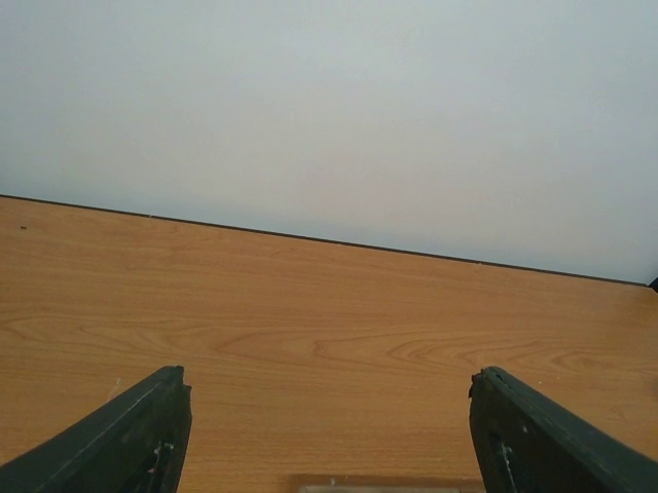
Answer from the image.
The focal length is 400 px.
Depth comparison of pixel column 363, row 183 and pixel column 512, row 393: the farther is pixel column 363, row 183.
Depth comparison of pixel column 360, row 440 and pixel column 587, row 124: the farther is pixel column 587, row 124.
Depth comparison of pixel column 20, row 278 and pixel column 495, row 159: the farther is pixel column 495, row 159.
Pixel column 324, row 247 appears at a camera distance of 0.603m.
